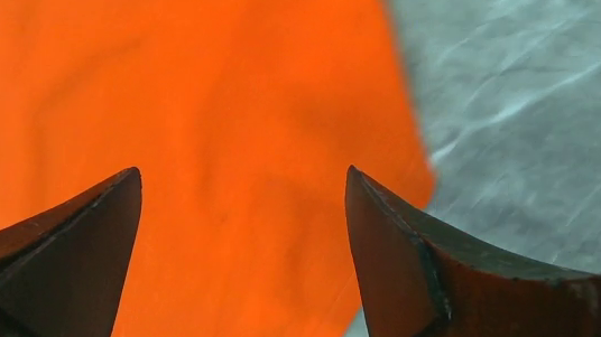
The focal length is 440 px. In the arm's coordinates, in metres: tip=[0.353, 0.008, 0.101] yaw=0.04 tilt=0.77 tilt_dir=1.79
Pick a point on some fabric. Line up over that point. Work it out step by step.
Fabric: pixel (174, 18)
Spot straight below the gripper: (276, 141)
Offset right in the picture ~ -0.054 m
Offset up in the picture ~ 0.064 m
Picture right, in the arm's axes = (cos(yaw), sin(yaw)) = (cos(0.04), sin(0.04)) = (0.999, 0.040)
Picture up, in the arm's axes = (-sin(yaw), cos(yaw)) = (-0.040, 0.999)
Move = offset right * picture right + offset up * picture up = -0.054 * (0.999, 0.040) + 0.064 * (-0.040, 0.999) = (-0.057, 0.062) m
Target = tip + move = (0.353, 0.008) + (-0.057, 0.062) = (0.296, 0.070) m
Length of the move = sqrt((-0.057)**2 + 0.062**2) = 0.084 m
Lined up before moving (within 0.02 m)? 0.084 >= 0.02, so no
